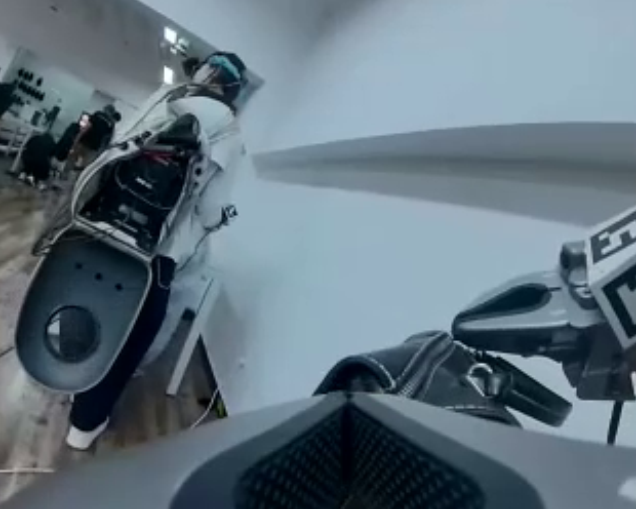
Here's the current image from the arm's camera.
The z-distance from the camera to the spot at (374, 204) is 47.1 inches.
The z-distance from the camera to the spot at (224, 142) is 40.3 inches.
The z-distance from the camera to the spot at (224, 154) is 41.0 inches.
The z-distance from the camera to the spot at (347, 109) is 52.4 inches.
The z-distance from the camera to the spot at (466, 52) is 33.2 inches.
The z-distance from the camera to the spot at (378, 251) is 42.1 inches.
